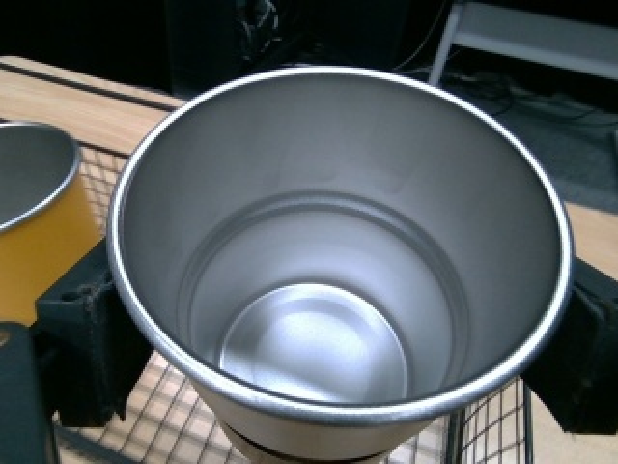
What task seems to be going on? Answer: gripping a metal cup
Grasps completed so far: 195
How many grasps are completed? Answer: 195 grasps
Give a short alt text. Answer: Metal cup held above a wire rack
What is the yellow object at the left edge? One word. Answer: cup
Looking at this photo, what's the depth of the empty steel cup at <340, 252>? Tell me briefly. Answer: Depth: 11.8 centimetres.
